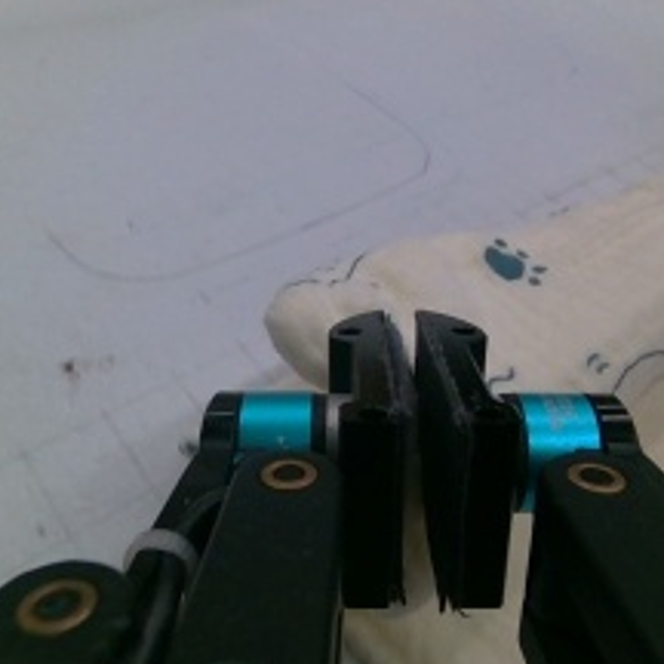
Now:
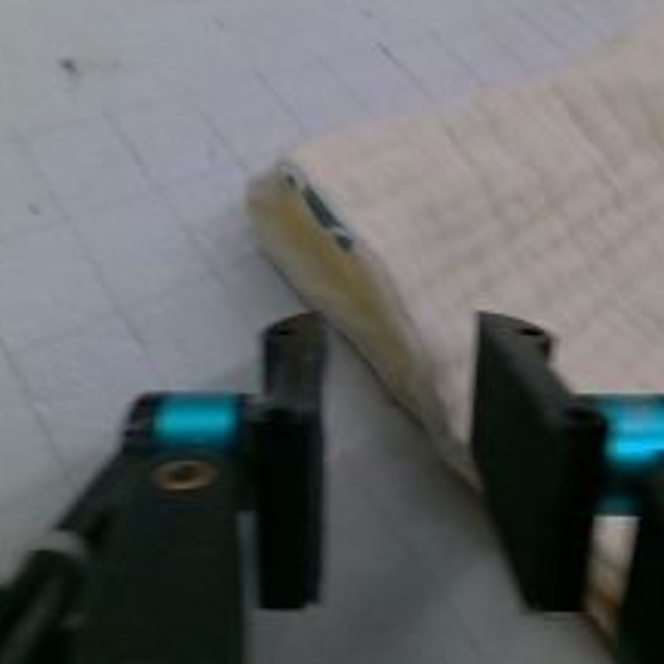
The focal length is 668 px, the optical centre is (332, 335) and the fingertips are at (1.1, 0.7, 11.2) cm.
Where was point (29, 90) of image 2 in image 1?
[34, 401]
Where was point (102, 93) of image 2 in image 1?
[100, 392]
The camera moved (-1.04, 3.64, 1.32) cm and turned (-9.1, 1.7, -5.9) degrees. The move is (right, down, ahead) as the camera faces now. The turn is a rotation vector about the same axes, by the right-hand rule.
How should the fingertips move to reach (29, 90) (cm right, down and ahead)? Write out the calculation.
In image 1: (34, 401)
Lens distortion: small
With the camera's turn undone = (34, 401) rotated by (9.1, -1.7, 5.9) degrees = (10, 263)
Disparity in y = 263 - 90 = 173 px
Pixels from centre = 263 - 335 = -72 px
Depth = (focal length * move down - pixels from centre * move ahead) / disparity = (668 * 3.64 - (-72) * 1.32) / 173 = (2431.52 - (-95.04)) / 173 = 2526.56 / 173 = 14.6 cm
Right of the camera = (x - centre x) * depth / focal length = (29 - 332) * 14.6 / 668 = -6.6 cm
Down from the camera = (y - centre y) * depth / focal length = (90 - 335) * 14.6 / 668 = -5.4 cm
Offset = (right, down, depth) - fingertips = (-6.6, -5.4, 14.6) - (1.1, 0.7, 11.2) = (-7.7, -6.1, 3.4) cm
Between the fingers? no
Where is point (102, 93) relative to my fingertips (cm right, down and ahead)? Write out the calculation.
In image 1: (100, 392)
Lens distortion: small
With the camera's turn undone = (100, 392) rotated by (9.1, -1.7, 5.9) degrees = (78, 260)
Disparity in y = 260 - 93 = 167 px
Pixels from centre = 260 - 335 = -75 px
Depth = (focal length * move down - pixels from centre * move ahead) / disparity = (668 * 3.64 - (-75) * 1.32) / 167 = (2431.52 - (-99)) / 167 = 2530.52 / 167 = 15.2 cm
Right of the camera = (x - centre x) * depth / focal length = (102 - 332) * 15.2 / 668 = -5.2 cm
Down from the camera = (y - centre y) * depth / focal length = (93 - 335) * 15.2 / 668 = -5.5 cm
Offset = (right, down, depth) - fingertips = (-5.2, -5.5, 15.2) - (1.1, 0.7, 11.2) = (-6.3, -6.2, 4.0) cm
Between the fingers? no
